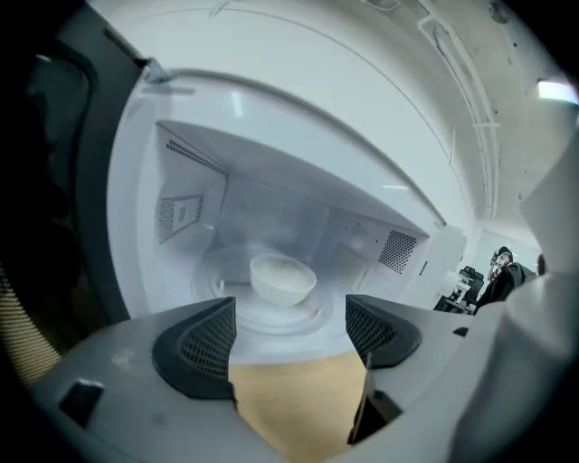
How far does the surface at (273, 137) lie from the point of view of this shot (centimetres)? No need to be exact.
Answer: 7 cm.
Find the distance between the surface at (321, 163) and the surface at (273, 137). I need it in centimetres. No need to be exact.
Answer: 3 cm.
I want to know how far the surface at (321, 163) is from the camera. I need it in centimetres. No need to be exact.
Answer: 8 cm.
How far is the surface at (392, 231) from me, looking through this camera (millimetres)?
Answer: 186 mm.
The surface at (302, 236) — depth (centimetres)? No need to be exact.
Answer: 36 cm.
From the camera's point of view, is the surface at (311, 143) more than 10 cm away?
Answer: No.
